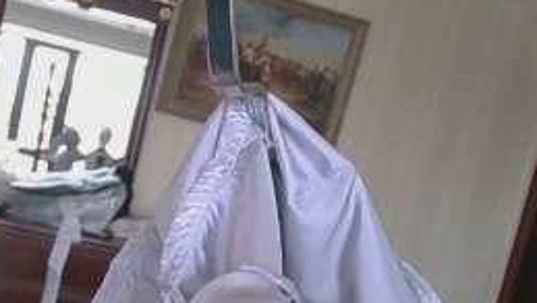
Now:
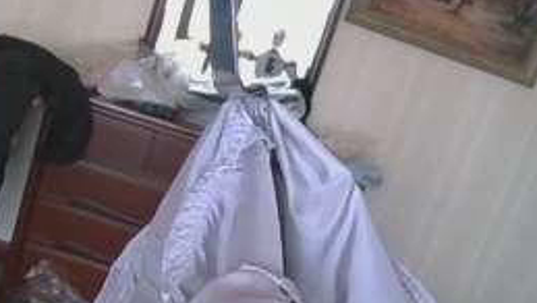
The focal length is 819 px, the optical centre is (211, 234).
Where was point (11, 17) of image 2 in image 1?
out of view
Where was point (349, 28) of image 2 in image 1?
[160, 117]
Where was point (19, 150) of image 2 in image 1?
out of view
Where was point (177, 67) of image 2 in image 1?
out of view
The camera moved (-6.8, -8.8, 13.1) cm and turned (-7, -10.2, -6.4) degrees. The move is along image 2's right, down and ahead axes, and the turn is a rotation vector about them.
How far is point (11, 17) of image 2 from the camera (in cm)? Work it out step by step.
In image 1: out of view, so can't triangulate
Depth ≈ 326.0 cm
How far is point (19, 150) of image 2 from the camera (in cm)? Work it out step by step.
In image 1: out of view, so can't triangulate
Depth ≈ 300.7 cm
